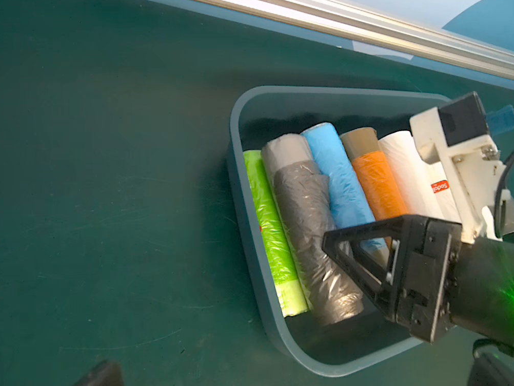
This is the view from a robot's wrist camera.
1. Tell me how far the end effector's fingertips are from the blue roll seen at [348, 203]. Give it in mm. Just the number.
214
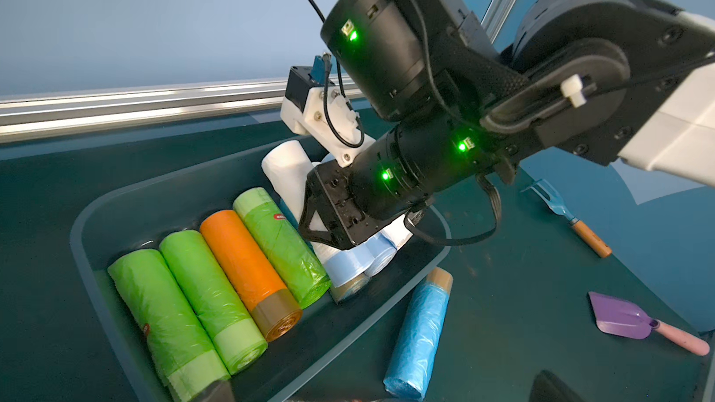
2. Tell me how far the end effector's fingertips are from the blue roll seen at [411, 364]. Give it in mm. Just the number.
233
